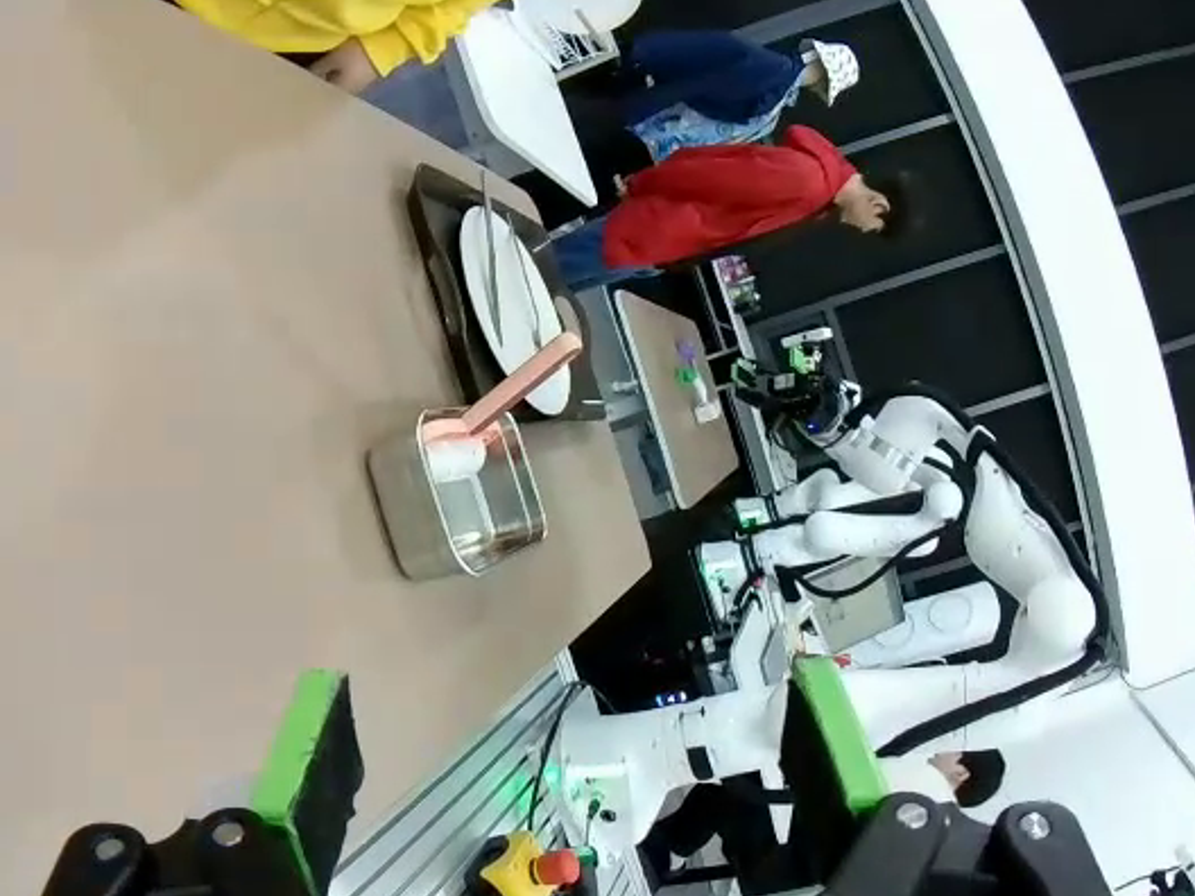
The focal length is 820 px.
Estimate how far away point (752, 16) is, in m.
4.112
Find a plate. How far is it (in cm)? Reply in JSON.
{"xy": [519, 274], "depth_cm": 97.7}
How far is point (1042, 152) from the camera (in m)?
3.577
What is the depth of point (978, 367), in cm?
401.4
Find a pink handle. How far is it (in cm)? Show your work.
Pixel: (564, 347)
Opposite edges: (467, 426), (578, 336)
Apparent span = √((578 - 467)² + (426 - 336)²) = 143 px
Real span ≈ 11.1 cm
Depth = focal length × real span / apparent span = 820 × 11.1 / 143 = 63.7 cm
